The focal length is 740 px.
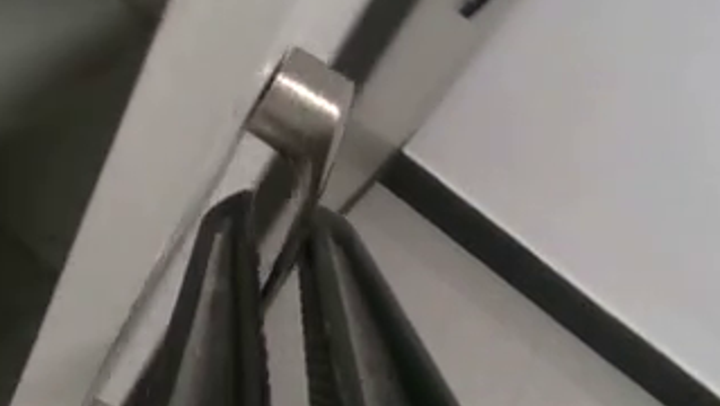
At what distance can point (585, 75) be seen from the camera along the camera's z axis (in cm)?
98.7

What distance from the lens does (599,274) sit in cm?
102.8

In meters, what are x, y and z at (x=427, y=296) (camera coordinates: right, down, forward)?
(0.087, 0.128, 1.037)

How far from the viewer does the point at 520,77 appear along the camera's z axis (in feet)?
3.323

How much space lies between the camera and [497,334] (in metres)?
1.026

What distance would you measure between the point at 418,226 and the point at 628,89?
1.054 ft

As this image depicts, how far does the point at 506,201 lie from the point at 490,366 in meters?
0.233

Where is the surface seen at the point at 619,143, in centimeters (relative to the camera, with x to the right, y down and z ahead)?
(31.8, -7.4, 100.9)

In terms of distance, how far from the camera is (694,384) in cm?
103.6

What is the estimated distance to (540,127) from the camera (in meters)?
1.032

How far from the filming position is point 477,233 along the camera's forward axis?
1117mm

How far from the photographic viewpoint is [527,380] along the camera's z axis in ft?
3.305

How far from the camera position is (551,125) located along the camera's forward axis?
3.370 ft

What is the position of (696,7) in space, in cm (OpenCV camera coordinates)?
(36.8, -21.7, 92.3)

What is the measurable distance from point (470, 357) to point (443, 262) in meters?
0.139
